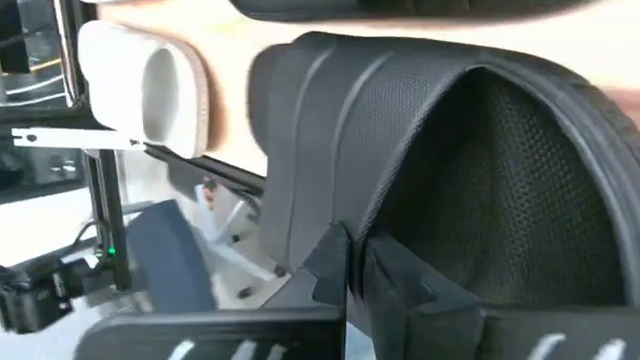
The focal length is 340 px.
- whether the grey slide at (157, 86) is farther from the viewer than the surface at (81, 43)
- No
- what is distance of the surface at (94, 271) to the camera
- Approx. 546 millimeters
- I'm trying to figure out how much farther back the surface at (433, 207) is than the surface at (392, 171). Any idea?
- Approx. 23 millimeters
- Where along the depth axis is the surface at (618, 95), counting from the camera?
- Approx. 140 millimeters
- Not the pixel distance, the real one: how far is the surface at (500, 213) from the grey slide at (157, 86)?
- Approx. 309 millimeters
